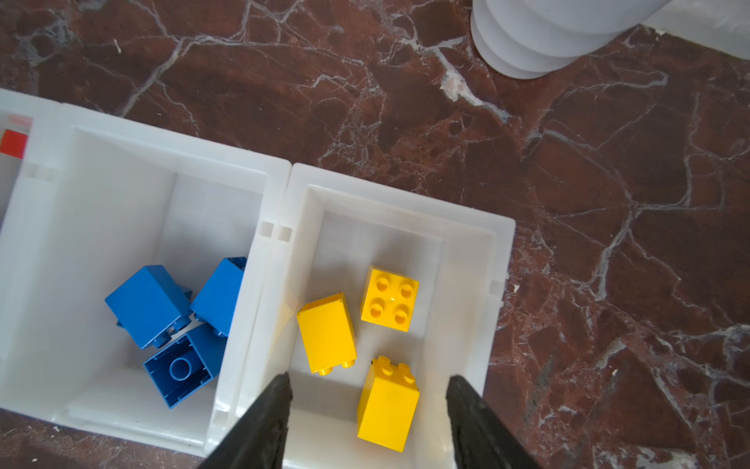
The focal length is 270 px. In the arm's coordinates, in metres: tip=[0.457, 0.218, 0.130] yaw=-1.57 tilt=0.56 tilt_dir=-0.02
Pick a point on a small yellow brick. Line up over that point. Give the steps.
Small yellow brick: at (389, 297)
Spot straight below the gripper: (361, 318)
Offset right in the picture ≈ 0.018 m
Offset up in the picture ≈ 0.020 m
Picture right, in the arm's axes = (cos(yaw), sin(yaw)) = (cos(-1.57), sin(-1.57)) = (0.001, -1.000)
Picture up, in the arm's axes = (-sin(yaw), cos(yaw)) = (1.000, 0.001)
Move = offset right × picture right + offset up × picture up = 0.018 × (0.001, -1.000) + 0.020 × (1.000, 0.001) = (0.020, -0.018) m
Target = tip + move = (0.457, 0.218) + (0.020, -0.018) = (0.477, 0.200) m
Distance to move = √(0.020² + (-0.018)²) = 0.027 m
Lined up already (within 0.02 m)? 0.027 ≥ 0.02, so no
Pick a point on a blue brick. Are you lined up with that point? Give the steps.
Blue brick: at (186, 365)
Spot straight below the gripper: (361, 318)
Offset right in the picture ≈ -0.113 m
Offset up in the picture ≈ -0.019 m
Picture right, in the arm's axes = (cos(yaw), sin(yaw)) = (cos(-1.57), sin(-1.57)) = (0.001, -1.000)
Picture up, in the arm's axes = (-sin(yaw), cos(yaw)) = (1.000, 0.001)
Move = offset right × picture right + offset up × picture up = -0.113 × (0.001, -1.000) + (-0.019) × (1.000, 0.001) = (-0.019, 0.113) m
Target = tip + move = (0.457, 0.218) + (-0.019, 0.113) = (0.438, 0.331) m
Distance to move = √((-0.019)² + 0.113²) = 0.115 m
Lined up (within 0.02 m)? 0.115 ≥ 0.02, so no
